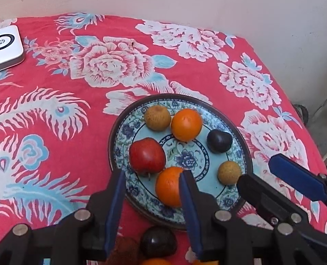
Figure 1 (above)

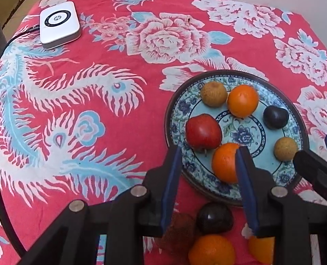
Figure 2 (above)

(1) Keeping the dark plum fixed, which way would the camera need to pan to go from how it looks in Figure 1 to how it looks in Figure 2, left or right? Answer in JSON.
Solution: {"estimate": "left"}
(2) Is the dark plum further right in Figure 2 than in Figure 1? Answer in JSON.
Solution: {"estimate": "yes"}
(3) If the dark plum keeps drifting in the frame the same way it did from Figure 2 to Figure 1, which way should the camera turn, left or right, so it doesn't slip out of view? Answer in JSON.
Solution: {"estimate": "left"}
